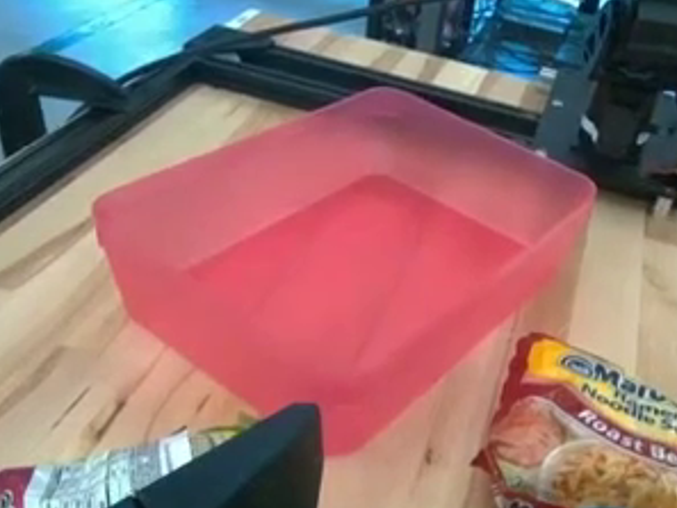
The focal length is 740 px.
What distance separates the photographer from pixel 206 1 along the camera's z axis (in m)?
3.179

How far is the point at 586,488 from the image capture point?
30.3cm

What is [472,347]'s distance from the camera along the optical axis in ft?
1.389

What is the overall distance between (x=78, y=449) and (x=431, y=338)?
0.568ft

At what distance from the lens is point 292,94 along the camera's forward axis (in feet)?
2.180

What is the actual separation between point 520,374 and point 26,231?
32.0cm

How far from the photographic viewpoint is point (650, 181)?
569mm

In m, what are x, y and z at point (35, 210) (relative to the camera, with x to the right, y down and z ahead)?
(-0.190, -0.026, 0.514)

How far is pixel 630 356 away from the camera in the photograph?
0.434 metres

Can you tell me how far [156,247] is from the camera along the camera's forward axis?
448mm

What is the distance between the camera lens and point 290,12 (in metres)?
3.144

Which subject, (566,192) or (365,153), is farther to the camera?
(365,153)

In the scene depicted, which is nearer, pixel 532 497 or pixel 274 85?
pixel 532 497

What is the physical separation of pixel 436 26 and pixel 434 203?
152.7 centimetres

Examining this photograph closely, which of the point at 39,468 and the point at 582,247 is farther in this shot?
the point at 582,247

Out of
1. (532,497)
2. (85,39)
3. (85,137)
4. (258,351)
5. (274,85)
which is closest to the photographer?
(532,497)

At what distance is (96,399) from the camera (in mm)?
388

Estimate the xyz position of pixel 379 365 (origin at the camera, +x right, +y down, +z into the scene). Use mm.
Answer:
(19, 50, 329)

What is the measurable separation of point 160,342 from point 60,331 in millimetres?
53

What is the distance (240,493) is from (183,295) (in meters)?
0.308

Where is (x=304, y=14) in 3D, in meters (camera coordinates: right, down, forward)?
(-0.123, -0.974, 3.159)

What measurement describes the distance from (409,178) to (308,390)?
27.0 centimetres

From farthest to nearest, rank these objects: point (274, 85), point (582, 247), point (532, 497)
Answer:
point (274, 85), point (582, 247), point (532, 497)
